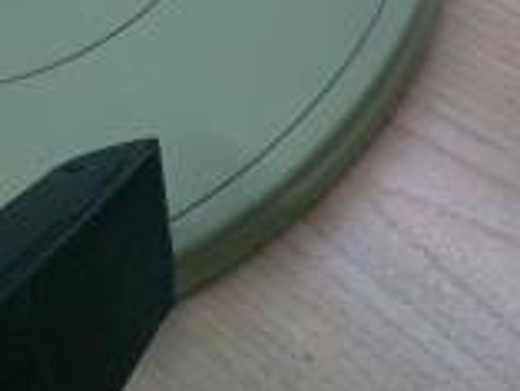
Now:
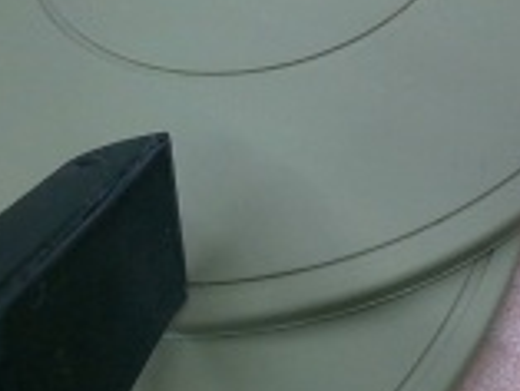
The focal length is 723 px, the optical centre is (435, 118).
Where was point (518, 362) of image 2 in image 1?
[417, 141]
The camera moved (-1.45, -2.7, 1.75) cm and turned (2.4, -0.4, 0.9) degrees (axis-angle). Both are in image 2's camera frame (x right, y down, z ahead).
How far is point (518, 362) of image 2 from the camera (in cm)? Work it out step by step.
In image 1: (417, 141)
Lens distortion: small
With the camera's turn undone = (417, 141) rotated by (-2.4, 0.4, -0.9) degrees = (423, 172)
Shift in y = 172 - 362 = -190 px
Pixels from centre = 172 - 118 = 54 px
Depth = (focal length * move down - pixels from centre * move ahead) / shift = (723 * (-2.7) - 54 * 1.75) / (-190) = (-1952.1 - 94.5) / (-190) = -2046.6 / (-190) = 10.8 cm
